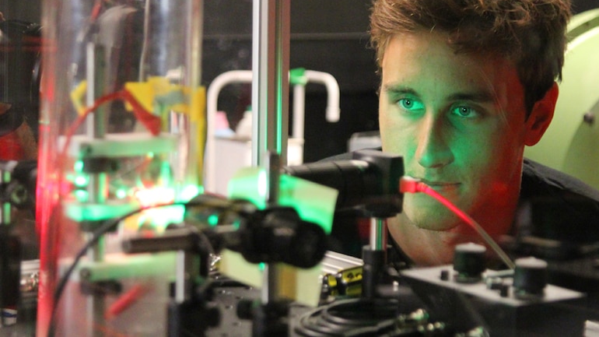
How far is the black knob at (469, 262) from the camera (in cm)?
170.4
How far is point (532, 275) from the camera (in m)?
1.675
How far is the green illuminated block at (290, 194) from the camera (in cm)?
166.5
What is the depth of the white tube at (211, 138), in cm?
180.3
